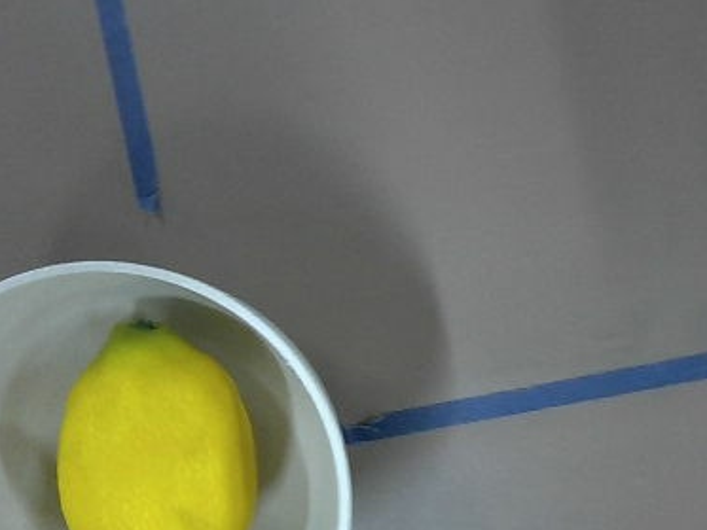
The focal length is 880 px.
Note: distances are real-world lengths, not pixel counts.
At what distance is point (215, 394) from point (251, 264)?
2.33 inches

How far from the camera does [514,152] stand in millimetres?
323

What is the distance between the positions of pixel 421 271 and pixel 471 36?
0.088 metres

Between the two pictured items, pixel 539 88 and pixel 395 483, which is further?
pixel 395 483

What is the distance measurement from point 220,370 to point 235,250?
0.169ft

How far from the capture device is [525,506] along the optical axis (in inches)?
13.14

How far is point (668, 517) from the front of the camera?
0.327 meters

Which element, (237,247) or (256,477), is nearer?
(256,477)

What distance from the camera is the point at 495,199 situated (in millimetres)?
325

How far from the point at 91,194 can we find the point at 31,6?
0.071 m

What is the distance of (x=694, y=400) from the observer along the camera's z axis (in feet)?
1.055

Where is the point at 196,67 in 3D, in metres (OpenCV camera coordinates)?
(-0.057, -0.073, 0.336)

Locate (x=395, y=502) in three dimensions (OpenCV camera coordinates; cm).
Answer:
(1.6, 9.3, 34.1)

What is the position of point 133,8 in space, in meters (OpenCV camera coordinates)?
(-0.080, -0.094, 0.337)

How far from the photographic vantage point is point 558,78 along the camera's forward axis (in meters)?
0.318

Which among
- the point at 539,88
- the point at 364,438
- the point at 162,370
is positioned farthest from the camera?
the point at 364,438

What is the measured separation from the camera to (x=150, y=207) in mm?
344

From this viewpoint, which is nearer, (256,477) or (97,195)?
(256,477)

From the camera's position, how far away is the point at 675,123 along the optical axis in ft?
1.029

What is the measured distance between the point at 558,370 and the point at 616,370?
0.073ft

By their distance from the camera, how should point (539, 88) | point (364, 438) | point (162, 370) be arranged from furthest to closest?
1. point (364, 438)
2. point (539, 88)
3. point (162, 370)

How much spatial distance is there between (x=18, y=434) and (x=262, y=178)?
129 mm

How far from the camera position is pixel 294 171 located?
335mm
